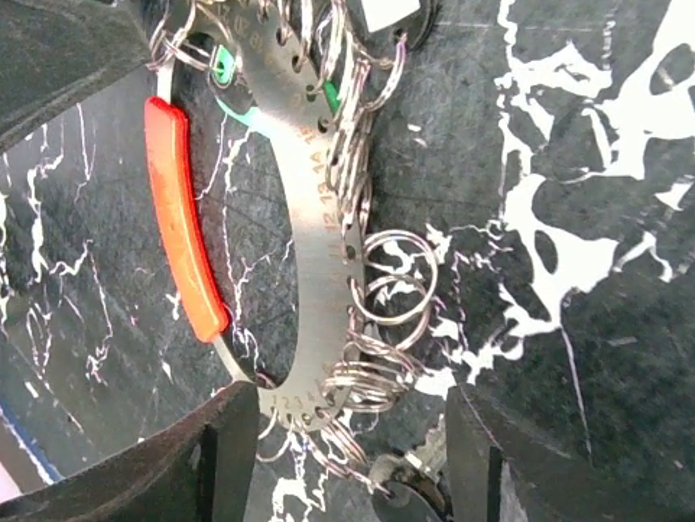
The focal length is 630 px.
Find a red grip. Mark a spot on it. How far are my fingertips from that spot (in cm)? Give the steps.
Where the fingertips would meet: pixel (348, 396), depth ~ 14.9 cm
Red grip: pixel (165, 116), depth ~ 19.4 cm
Ahead = object depth - fingertip depth = 19.4 - 14.9 = 4.5 cm
Right of the fingertips ~ -5.9 cm
Down from the fingertips ~ -8.1 cm
Total distance = sqrt(ahead**2 + right**2 + down**2) = sqrt(4.5**2 + (-5.9)**2 + (-8.1)**2) = 11.0 cm
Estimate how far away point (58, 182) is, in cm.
25.8
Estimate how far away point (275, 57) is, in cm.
16.6
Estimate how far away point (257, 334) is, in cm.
21.0
